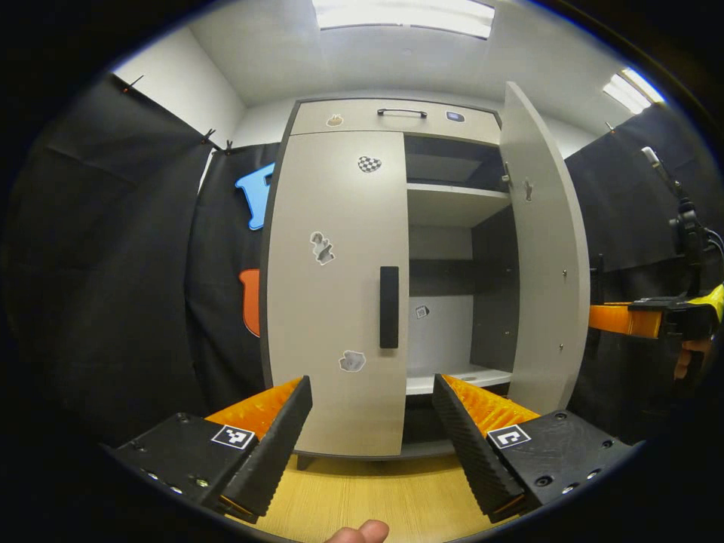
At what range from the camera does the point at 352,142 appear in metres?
0.43

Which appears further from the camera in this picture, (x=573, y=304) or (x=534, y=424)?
(x=573, y=304)

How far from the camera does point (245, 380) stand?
2.657ft

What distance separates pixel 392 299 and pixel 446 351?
0.44 m

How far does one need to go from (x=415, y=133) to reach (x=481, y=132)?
16.2 centimetres

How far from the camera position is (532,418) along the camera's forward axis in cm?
6.1

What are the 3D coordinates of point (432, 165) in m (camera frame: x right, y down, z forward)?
(0.187, -0.329, 0.579)

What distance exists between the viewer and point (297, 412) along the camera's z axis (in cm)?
11.0

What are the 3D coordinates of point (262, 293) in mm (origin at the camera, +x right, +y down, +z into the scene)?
(-174, 43, 393)

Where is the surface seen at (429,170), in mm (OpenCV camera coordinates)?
(186, -327, 608)

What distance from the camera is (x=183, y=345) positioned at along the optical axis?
700mm

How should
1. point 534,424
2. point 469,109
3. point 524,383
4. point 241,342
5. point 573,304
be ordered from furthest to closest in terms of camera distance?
point 241,342 > point 469,109 > point 524,383 > point 573,304 > point 534,424

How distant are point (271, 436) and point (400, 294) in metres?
0.33

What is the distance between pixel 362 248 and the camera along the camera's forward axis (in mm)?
401

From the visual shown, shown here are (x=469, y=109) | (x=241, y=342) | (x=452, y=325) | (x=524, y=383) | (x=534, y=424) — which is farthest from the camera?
(x=241, y=342)

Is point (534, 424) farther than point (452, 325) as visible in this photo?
No

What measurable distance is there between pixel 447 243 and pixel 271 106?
189.4 cm

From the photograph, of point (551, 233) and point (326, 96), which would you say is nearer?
point (551, 233)

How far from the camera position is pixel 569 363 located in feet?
0.74

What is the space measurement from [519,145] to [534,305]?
0.35m

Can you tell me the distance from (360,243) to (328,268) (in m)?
0.07

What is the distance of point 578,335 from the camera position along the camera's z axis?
219mm

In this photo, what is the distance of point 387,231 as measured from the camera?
15.89 inches
